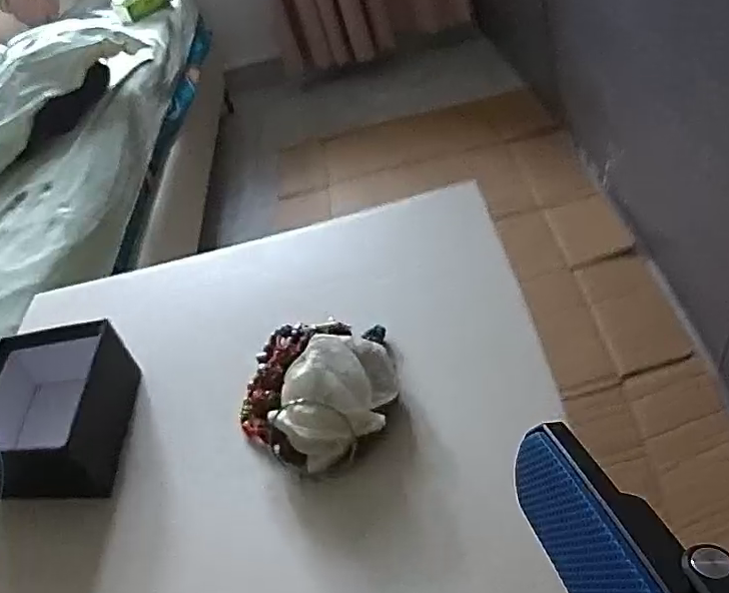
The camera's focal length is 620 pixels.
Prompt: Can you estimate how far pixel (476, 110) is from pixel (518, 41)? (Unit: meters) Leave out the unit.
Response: 0.212

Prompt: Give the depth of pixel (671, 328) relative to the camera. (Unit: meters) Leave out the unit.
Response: 0.868

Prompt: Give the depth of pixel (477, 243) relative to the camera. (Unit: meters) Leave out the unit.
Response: 0.454

